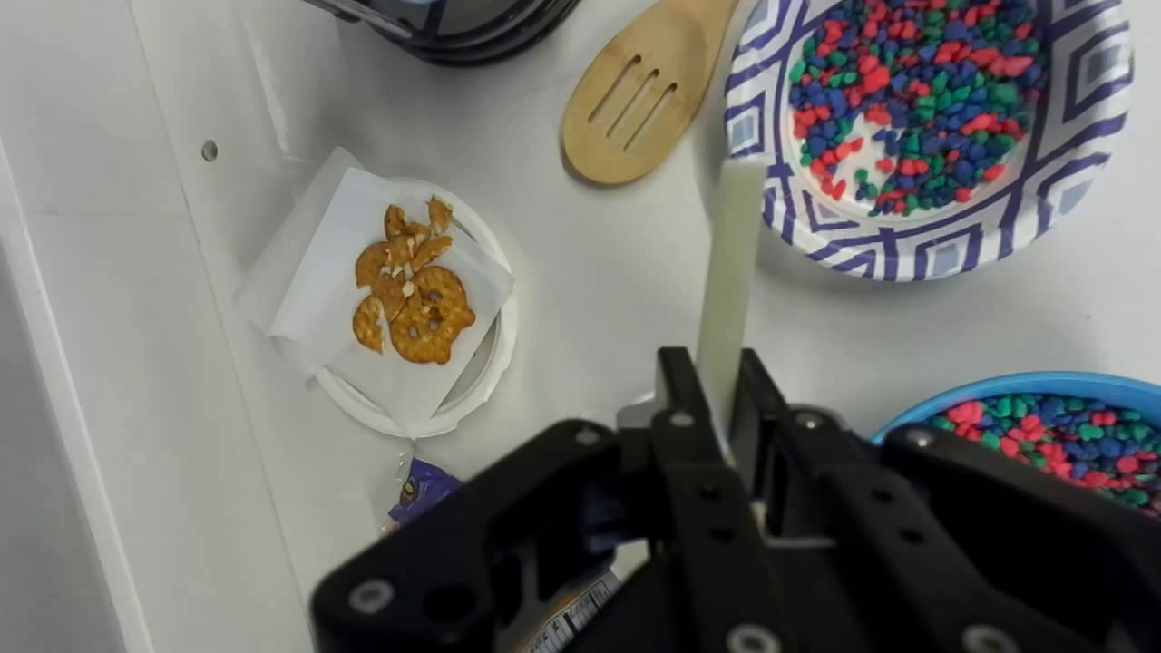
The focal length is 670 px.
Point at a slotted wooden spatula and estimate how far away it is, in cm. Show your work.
Position in the image: (639, 93)
Opposite edges: (601, 51), (696, 111)
Apparent size = √((696 - 601)² + (111 - 51)²) = 112 px
Real size ≈ 5.7 cm
Depth = focal length · real size / apparent size = 670 · 5.7 / 112 = 34.1 cm
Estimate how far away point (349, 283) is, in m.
0.40
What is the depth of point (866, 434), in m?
0.33
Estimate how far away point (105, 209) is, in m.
0.41
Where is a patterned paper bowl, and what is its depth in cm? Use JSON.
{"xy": [937, 243], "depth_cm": 28.1}
